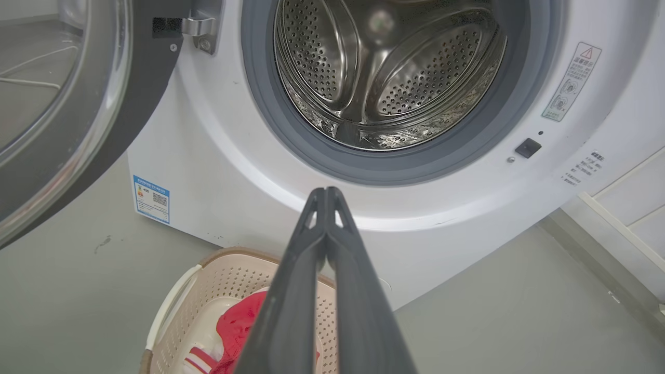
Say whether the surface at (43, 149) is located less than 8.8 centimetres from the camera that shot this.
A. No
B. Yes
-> A
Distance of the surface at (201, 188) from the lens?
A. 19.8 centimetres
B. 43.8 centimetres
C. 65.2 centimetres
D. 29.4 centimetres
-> B
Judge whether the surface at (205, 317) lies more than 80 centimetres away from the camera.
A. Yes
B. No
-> B
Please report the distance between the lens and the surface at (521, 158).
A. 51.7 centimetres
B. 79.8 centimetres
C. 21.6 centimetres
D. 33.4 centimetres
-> D
